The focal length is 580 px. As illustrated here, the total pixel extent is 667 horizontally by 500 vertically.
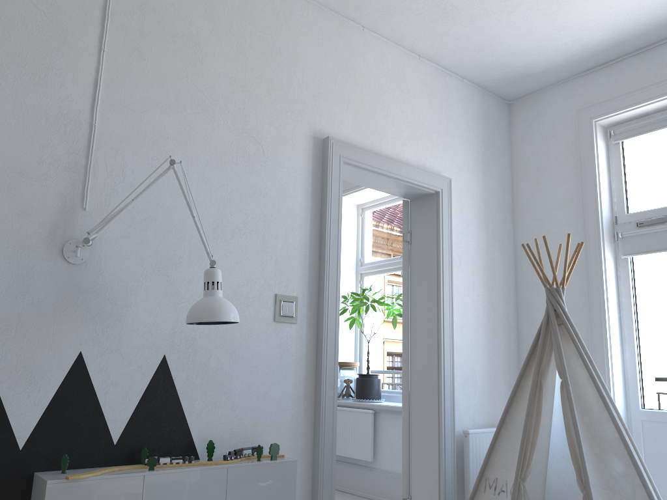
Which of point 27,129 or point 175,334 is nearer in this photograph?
point 27,129

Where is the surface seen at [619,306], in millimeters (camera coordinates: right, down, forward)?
(1709, 312, 3448)

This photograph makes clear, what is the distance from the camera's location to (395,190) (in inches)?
135

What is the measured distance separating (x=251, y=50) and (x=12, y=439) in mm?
1936

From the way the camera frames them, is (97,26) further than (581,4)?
No

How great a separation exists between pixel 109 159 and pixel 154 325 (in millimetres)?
681

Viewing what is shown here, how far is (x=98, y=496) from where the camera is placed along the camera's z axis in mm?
1915

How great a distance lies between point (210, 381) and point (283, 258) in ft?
2.17

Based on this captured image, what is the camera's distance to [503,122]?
4074 mm

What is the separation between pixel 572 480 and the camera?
3.03 m

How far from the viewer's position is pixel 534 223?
151 inches

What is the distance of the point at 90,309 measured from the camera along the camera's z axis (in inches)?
84.7

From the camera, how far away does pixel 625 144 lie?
141 inches

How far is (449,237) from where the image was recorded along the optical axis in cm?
345

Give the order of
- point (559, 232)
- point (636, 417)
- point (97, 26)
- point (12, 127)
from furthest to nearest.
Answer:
point (559, 232)
point (636, 417)
point (97, 26)
point (12, 127)

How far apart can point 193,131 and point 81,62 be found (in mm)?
508

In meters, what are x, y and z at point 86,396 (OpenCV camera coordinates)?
(-0.90, 0.52, 2.10)

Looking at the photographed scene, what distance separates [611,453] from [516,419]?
442mm

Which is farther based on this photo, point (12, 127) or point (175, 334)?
point (175, 334)

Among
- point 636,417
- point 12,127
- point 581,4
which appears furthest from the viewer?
point 636,417

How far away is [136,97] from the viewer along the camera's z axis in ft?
7.81

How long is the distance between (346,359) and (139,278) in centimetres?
341

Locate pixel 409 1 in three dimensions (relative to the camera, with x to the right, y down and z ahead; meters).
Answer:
(0.40, -1.34, 3.06)
